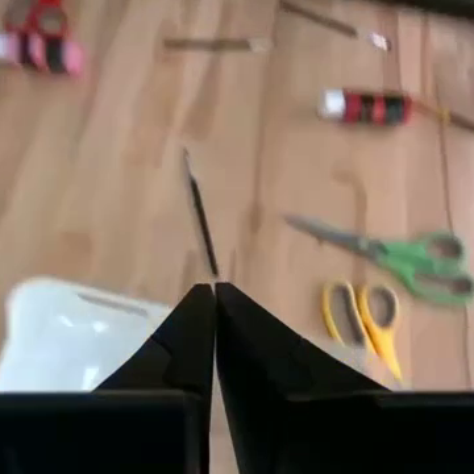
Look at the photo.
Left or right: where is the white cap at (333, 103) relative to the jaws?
Right
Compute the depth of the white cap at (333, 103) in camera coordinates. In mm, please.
Approx. 469 mm
